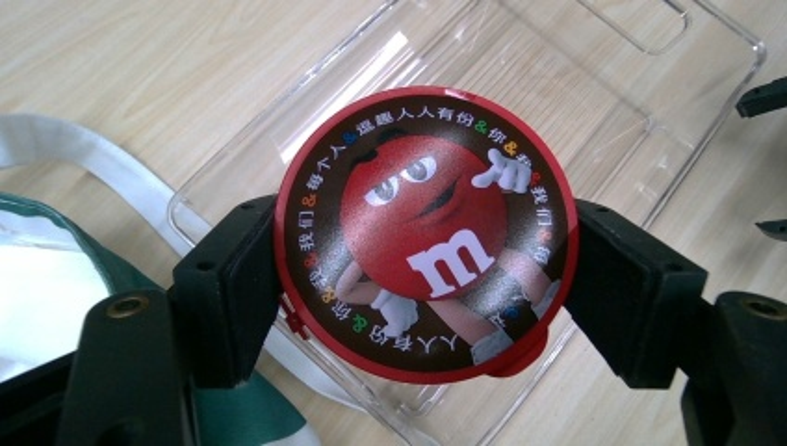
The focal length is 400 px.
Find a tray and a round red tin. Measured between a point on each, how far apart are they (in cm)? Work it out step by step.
Tray: pixel (594, 64), depth ≈ 28.5 cm
Round red tin: pixel (425, 231), depth ≈ 7.7 cm
Gap across the image ≈ 17.9 cm
Depth gap = 28.5 - 7.7 = 20.8 cm
Straight-line distance = √(gap across the image² + depth gap²) = √(17.9² + 20.8²) = 27.4 cm
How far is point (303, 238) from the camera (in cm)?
8.0
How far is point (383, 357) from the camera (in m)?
0.074
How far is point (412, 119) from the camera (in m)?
0.081
